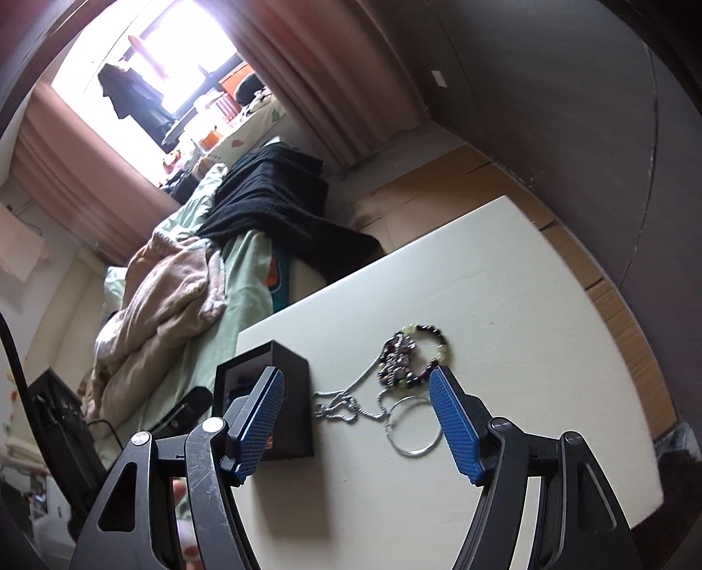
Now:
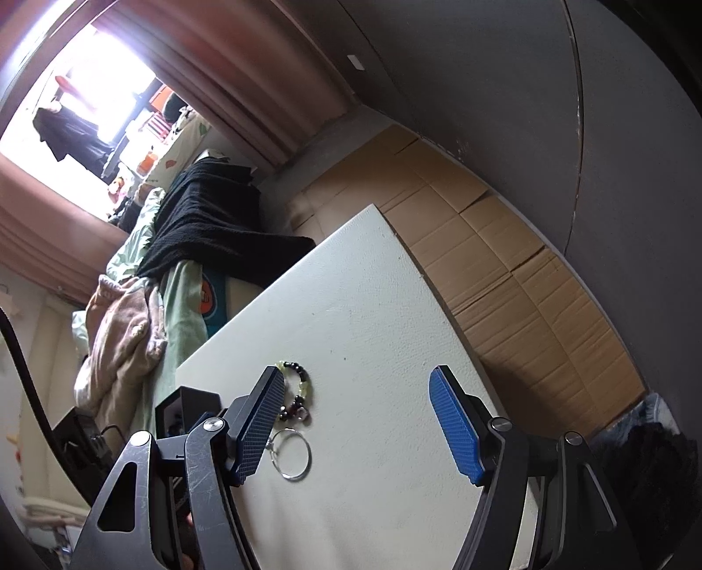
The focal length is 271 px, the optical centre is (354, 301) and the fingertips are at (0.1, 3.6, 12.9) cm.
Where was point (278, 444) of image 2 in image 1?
[398, 415]
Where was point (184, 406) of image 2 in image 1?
[274, 363]
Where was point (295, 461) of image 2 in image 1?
[421, 434]
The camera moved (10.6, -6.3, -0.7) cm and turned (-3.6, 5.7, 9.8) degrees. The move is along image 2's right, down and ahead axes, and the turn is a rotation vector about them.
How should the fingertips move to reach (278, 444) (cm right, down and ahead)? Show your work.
Match in image 1: (398, 415)
Lens distortion: too large to triangulate
Estimated depth: about 23.4 cm
Right of the camera: about -7.6 cm
Down from the camera: about 14.2 cm
From the fingertips = (right, down, depth) - fingertips = (-7.6, 14.2, 23.4) - (0.1, 3.6, 12.9) = (-7.7, 10.6, 10.5) cm
Would closing now pinch that exact spot? no
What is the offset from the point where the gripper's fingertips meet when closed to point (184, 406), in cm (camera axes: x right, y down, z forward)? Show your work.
Match in image 1: (274, 363)
Lens distortion: too large to triangulate
Estimated depth: about 25.3 cm
Right of the camera: about -19.9 cm
Down from the camera: about 12.3 cm
From the fingertips = (right, down, depth) - fingertips = (-19.9, 12.3, 25.3) - (0.1, 3.6, 12.9) = (-20.0, 8.7, 12.4) cm
Would closing now pinch that exact spot? no
